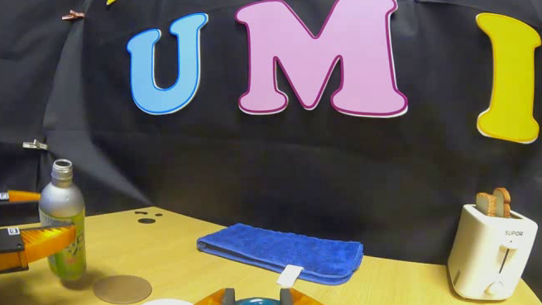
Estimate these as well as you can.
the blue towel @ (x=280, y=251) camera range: 0.522m.
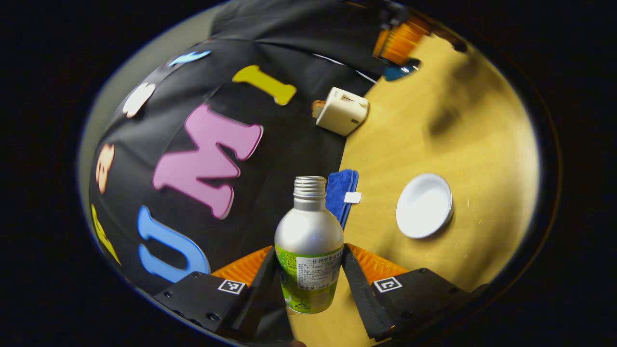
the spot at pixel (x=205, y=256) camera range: 0.379m.
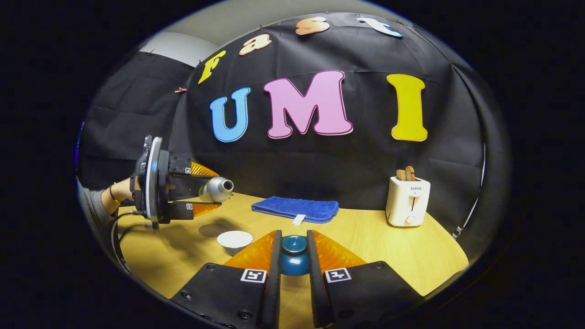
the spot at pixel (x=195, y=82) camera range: 0.912m.
